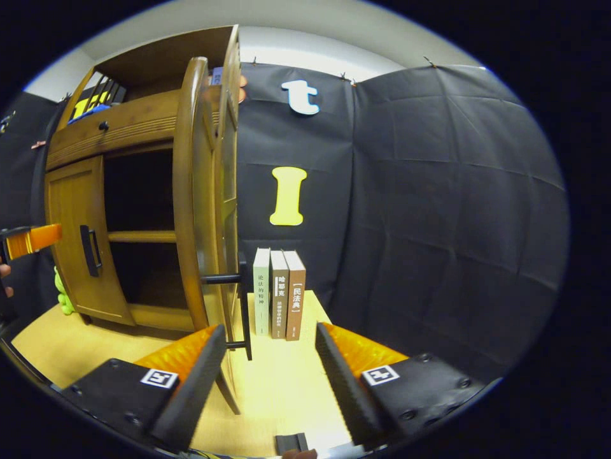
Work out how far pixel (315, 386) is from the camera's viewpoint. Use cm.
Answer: 37.6cm
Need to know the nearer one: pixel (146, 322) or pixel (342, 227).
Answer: pixel (146, 322)
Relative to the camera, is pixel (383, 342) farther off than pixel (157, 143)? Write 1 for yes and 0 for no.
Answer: 1
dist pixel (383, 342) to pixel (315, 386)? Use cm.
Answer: 64.3cm
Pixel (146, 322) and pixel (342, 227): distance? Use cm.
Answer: 103.2cm
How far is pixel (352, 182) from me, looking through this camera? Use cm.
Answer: 107.2cm
